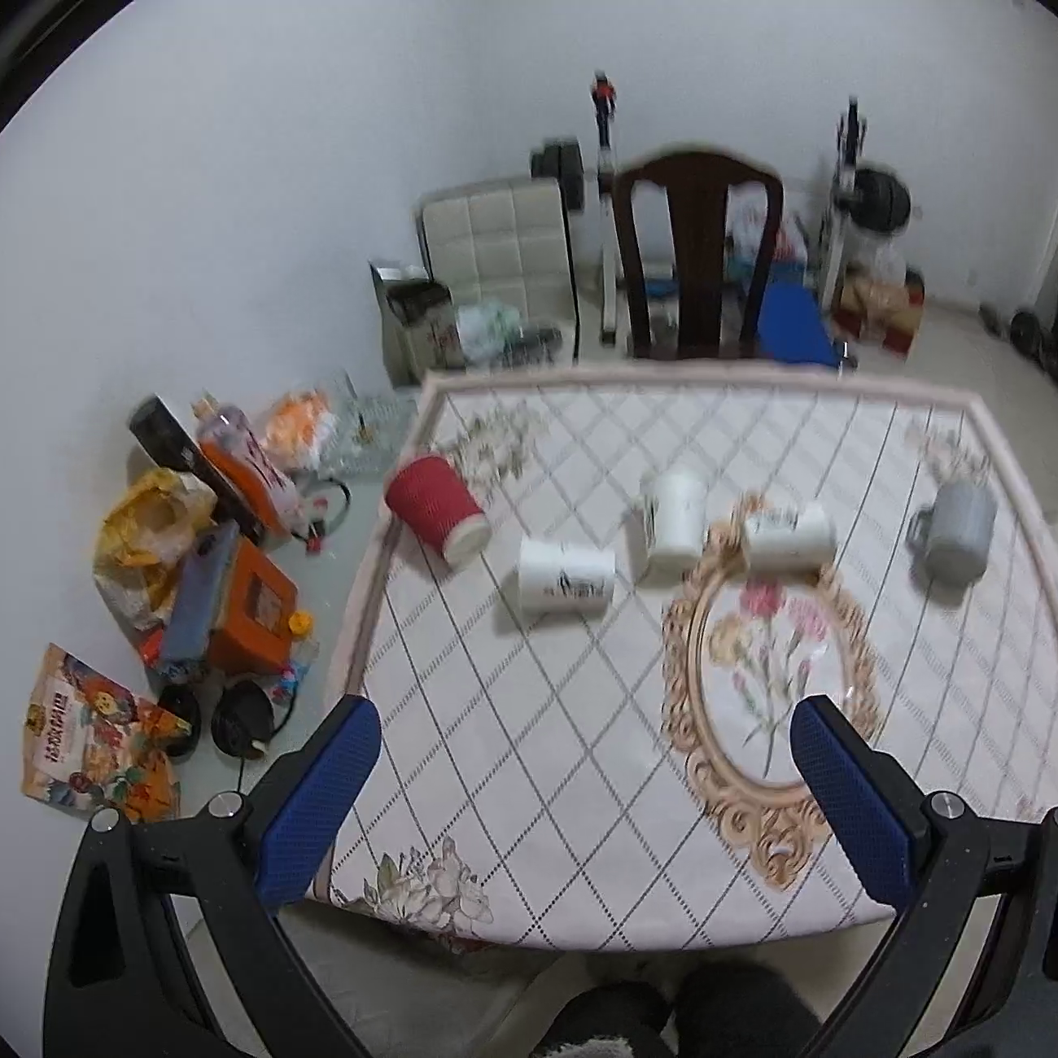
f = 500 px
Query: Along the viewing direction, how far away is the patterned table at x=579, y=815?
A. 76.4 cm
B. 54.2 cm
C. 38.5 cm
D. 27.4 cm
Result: C
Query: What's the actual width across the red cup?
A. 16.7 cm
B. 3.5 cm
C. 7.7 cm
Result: C
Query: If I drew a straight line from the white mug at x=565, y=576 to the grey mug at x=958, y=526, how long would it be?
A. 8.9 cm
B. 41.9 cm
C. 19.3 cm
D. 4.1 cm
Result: B
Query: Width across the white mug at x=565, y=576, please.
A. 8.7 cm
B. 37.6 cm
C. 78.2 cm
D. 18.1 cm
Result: A
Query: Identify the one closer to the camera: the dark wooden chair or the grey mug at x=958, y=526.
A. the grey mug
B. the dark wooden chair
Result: A
